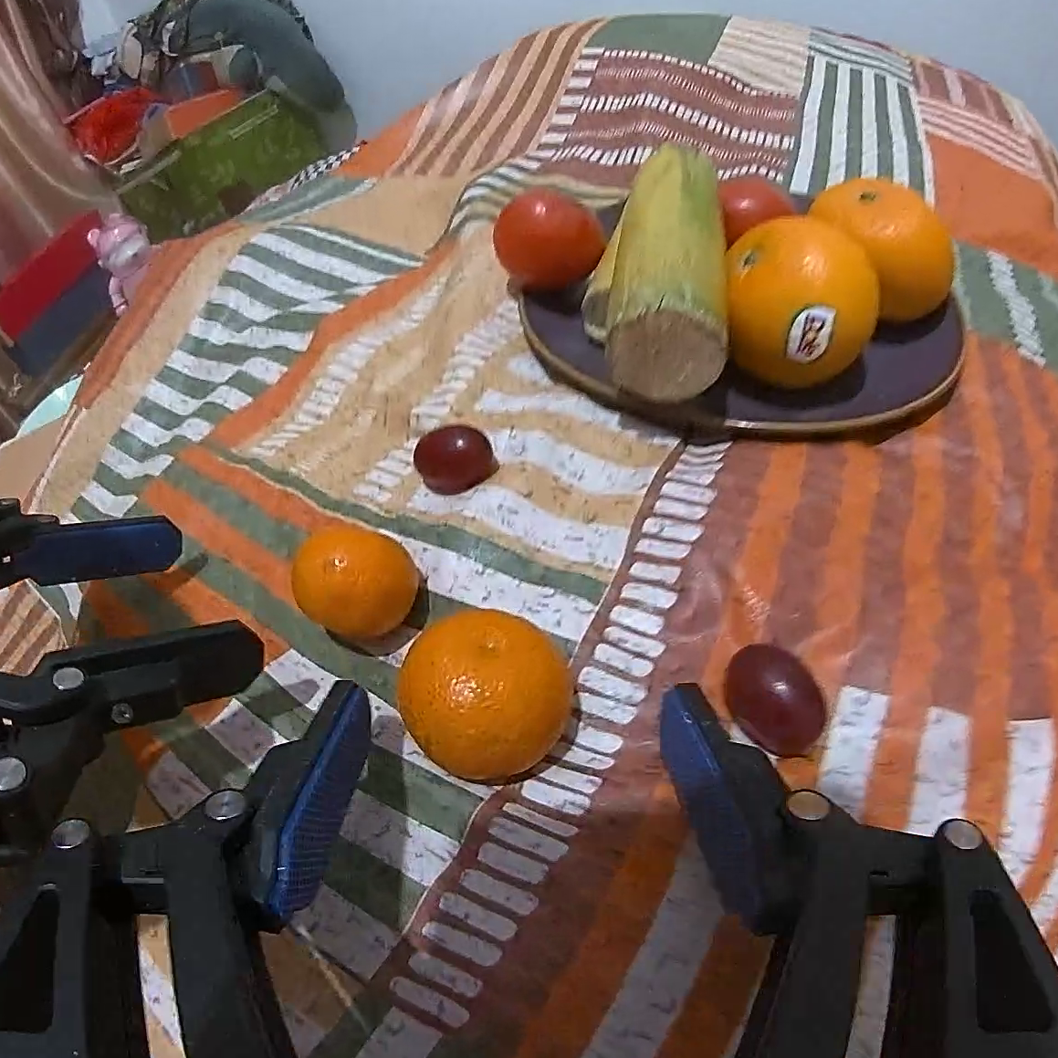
Suppose you list the objects from nearest to farthest relative to the camera. Is the orange at (485, 686) listed earlier than the tomato at (546, 237)? -> yes
For someone facing the camera, would it be right to tell them the small dark red fruit at (774, 699) is on their right compared to the tomato at (546, 237)? -> no
Someone named the side of the tomato at (546, 237) that the small dark red fruit at (774, 699) is on and got it right. Which side did they name, left or right? -> right
If you scatter-plot the objects' pixel coordinates on matplotlib's default y-up axes without inverting them, which of the tomato at (546, 237) or the small dark red fruit at (774, 699) is plotted lower? -> the tomato
